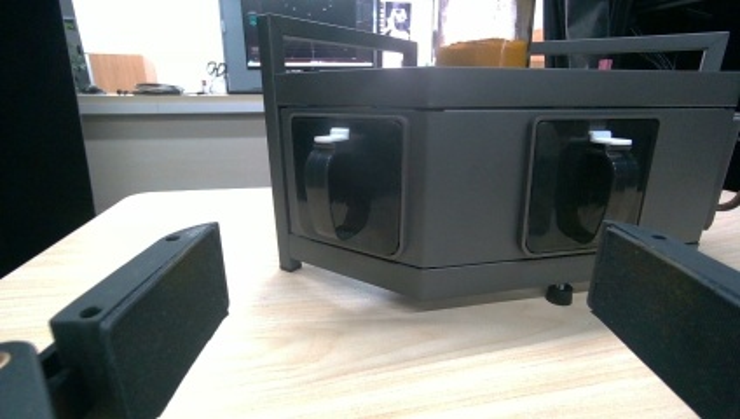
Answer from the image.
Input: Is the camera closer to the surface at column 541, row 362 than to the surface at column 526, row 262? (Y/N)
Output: Y
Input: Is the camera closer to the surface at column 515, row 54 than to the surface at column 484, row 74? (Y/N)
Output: N
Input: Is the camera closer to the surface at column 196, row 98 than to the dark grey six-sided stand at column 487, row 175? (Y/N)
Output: N
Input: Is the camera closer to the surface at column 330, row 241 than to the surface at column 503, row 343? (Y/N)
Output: N
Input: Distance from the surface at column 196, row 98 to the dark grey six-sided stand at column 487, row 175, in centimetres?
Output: 146.2 cm
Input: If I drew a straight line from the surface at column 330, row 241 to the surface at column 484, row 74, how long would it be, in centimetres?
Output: 13.5 cm
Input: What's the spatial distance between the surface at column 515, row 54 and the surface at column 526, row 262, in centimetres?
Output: 12.4 cm
